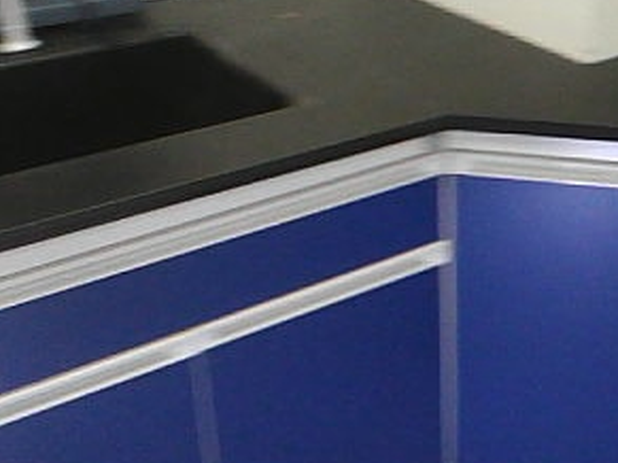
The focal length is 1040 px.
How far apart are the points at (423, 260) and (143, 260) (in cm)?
42.8
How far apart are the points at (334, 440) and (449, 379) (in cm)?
19.6
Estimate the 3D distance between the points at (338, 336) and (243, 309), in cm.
17.6
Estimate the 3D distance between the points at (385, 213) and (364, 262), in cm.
7.8
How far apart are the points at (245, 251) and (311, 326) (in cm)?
17.4
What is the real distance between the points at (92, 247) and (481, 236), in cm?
53.8
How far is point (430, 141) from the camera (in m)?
1.449
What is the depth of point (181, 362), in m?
1.350
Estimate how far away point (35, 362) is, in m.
1.227
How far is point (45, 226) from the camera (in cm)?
116.9
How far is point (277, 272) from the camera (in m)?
1.395
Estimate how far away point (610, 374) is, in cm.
155.9
